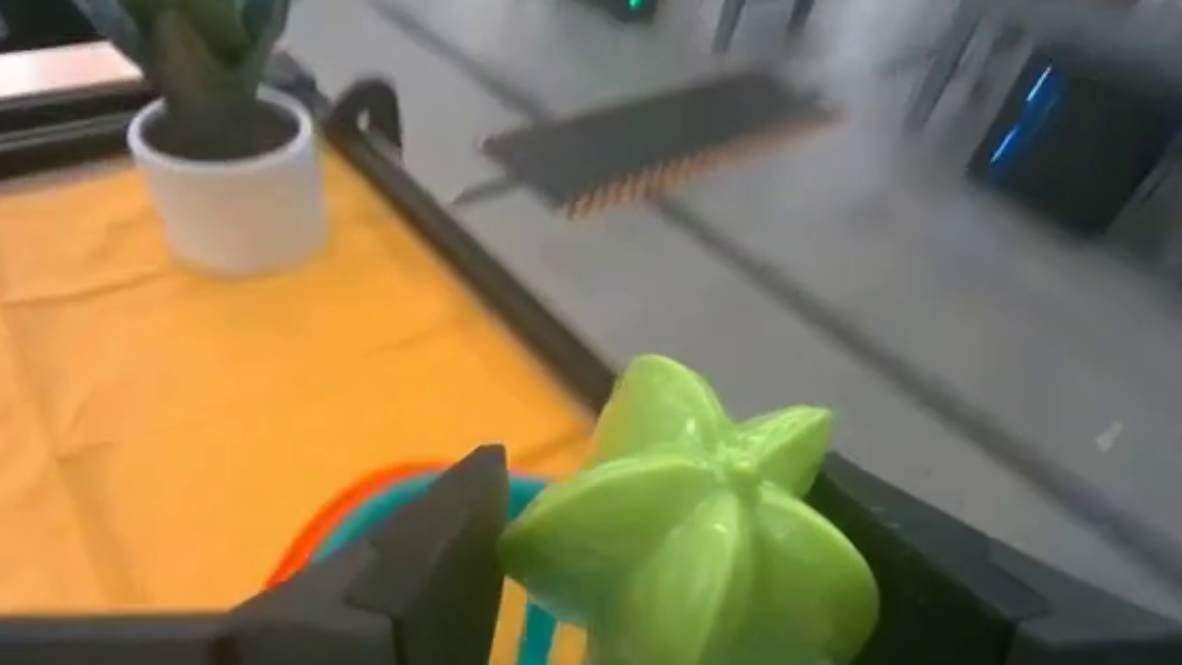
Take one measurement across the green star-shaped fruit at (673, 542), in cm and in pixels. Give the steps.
Real size ≈ 3.9 cm
Endpoints: (523, 583), (807, 507)
Size in pixels = √((807 − 523)² + (583 − 507)²) = 294 px
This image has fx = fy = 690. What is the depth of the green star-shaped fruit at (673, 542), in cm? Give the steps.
Distance = focal length × real size / size in pixels = 690 × 3.9 / 294 = 9.2 cm
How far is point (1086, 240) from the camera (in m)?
2.291
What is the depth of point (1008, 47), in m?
2.658
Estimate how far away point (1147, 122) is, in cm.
201.8
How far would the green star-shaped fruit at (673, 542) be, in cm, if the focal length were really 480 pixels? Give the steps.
Distance = focal length × real size / size in pixels = 480 × 3.9 / 294 = 6.4 cm
